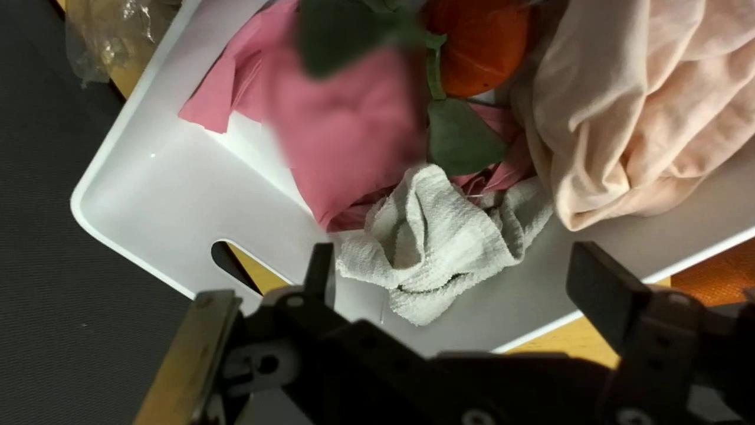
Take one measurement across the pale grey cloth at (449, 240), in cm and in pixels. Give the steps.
Real span ≈ 10.1 cm
Opposite edges: (396, 187), (487, 278)
Span in the image = √((487 - 396)² + (278 - 187)²) = 129 px
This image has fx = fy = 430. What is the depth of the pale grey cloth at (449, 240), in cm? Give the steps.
Distance = focal length × real span / span in the image = 430 × 10.1 / 129 = 33.7 cm
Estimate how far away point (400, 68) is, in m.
0.343
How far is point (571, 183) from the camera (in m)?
0.259
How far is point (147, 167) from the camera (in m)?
0.345
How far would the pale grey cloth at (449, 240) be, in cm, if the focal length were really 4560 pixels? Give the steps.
Distance = focal length × real span / span in the image = 4560 × 10.1 / 129 = 357.0 cm
